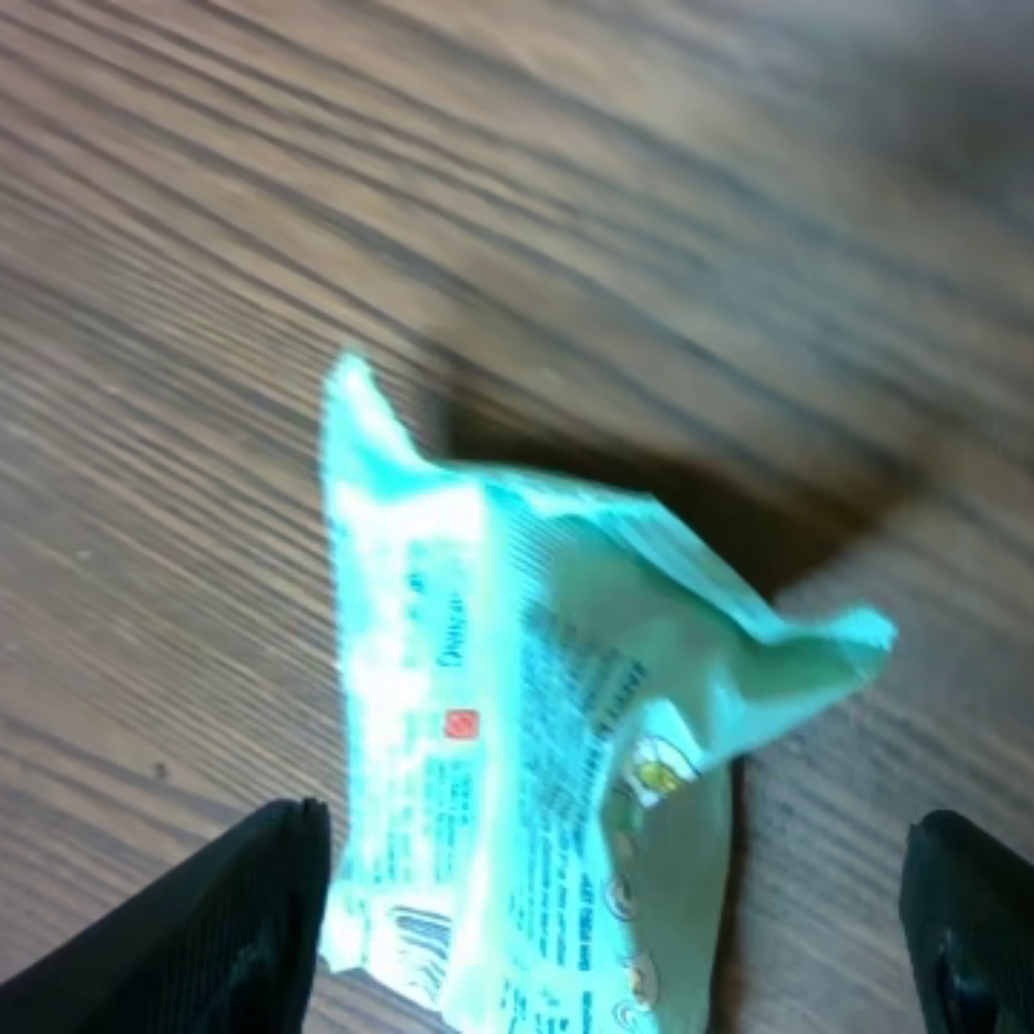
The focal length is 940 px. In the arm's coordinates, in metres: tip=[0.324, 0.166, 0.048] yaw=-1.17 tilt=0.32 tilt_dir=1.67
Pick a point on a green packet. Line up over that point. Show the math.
Green packet: at (575, 664)
Going straight down, the gripper lands at: (660, 759)
Gap right in the picture ≈ -0.012 m
Gap up in the picture ≈ 0.010 m
Picture right, in the arm's axes = (cos(yaw), sin(yaw)) = (cos(-1.17), sin(-1.17)) = (0.390, -0.921)
Picture up, in the arm's axes = (-sin(yaw), cos(yaw)) = (0.921, 0.390)
Move = gap right * picture right + gap up * picture up = -0.012 * (0.390, -0.921) + 0.010 * (0.921, 0.390) = (0.005, 0.015) m
New position = tip + move = (0.324, 0.166) + (0.005, 0.015) = (0.329, 0.181) m
Distance to move = sqrt(0.005^2 + 0.015^2) = 0.016 m
Lined up before moving (within 0.02 m)? 0.016 < 0.02, so yes
